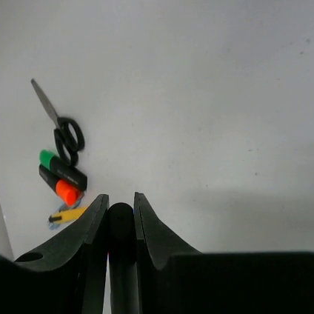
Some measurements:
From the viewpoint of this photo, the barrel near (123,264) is 12.5 cm away.
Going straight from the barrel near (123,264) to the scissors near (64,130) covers 28.7 cm.
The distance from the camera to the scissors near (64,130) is 37.8 cm.
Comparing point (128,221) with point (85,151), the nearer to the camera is point (128,221).
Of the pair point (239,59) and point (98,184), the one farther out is point (98,184).
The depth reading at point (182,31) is 23.3 cm.
